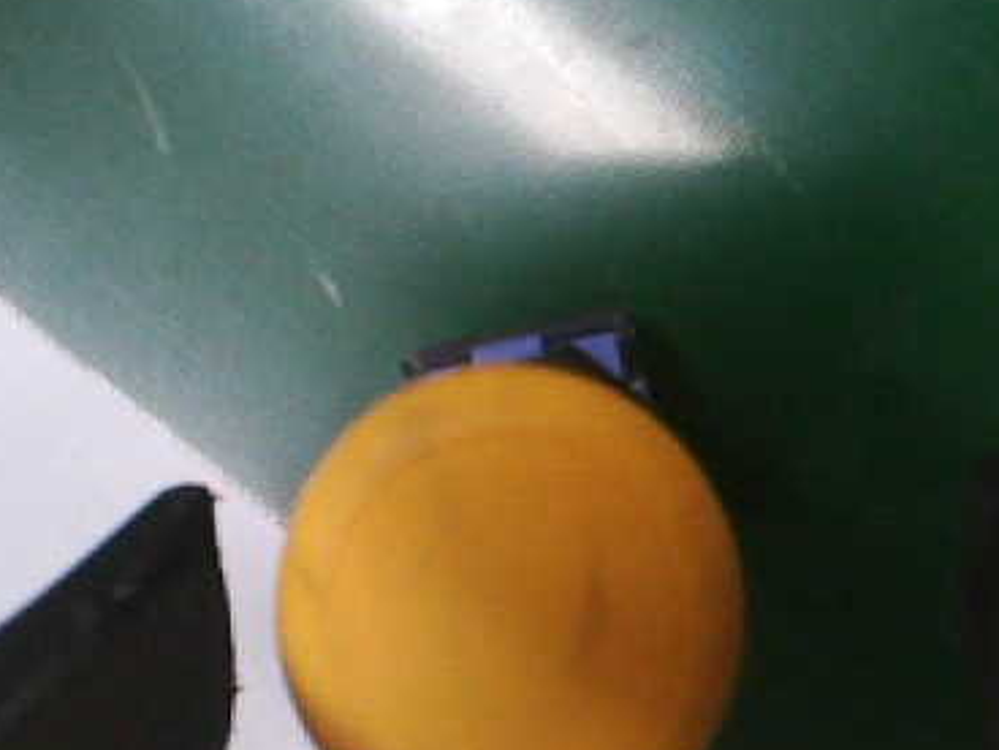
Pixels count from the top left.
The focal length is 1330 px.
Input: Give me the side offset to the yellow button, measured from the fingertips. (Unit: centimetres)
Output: left 0.8 centimeters
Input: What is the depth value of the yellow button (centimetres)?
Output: 9.5 centimeters
